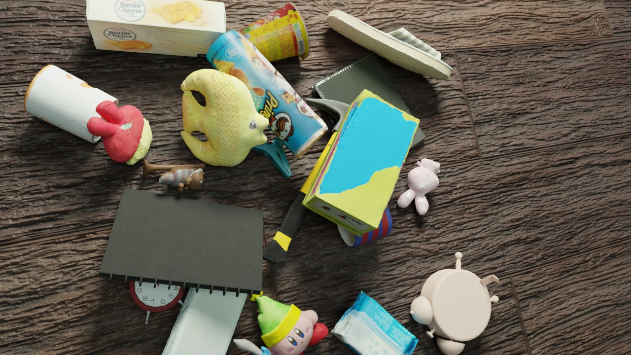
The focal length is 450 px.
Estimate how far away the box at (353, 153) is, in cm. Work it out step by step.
Endpoints: (393, 105), (335, 223)
True span ~ 22.3 cm
Span in the image = sqrt((393 - 335)**2 + (223 - 105)**2) = 131 px
Depth = focal length * true span / span in the image = 450 * 22.3 / 131 = 76.6 cm
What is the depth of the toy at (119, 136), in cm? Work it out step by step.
Endpoints: (99, 103), (144, 156)
True span ~ 10.8 cm
Span in the image = sqrt((144 - 99)**2 + (156 - 103)**2) = 70 px
Depth = focal length * true span / span in the image = 450 * 10.8 / 70 = 69.4 cm
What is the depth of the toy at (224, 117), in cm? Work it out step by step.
Endpoints: (221, 71), (221, 166)
True span ~ 15.5 cm
Span in the image = 166 - 71 = 95 px
Depth = focal length * true span / span in the image = 450 * 15.5 / 95 = 73.4 cm
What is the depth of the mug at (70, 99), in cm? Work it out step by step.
Endpoints: (23, 101), (100, 138)
True span ~ 13.2 cm
Span in the image = sqrt((100 - 23)**2 + (138 - 101)**2) = 85 px
Depth = focal length * true span / span in the image = 450 * 13.2 / 85 = 69.9 cm
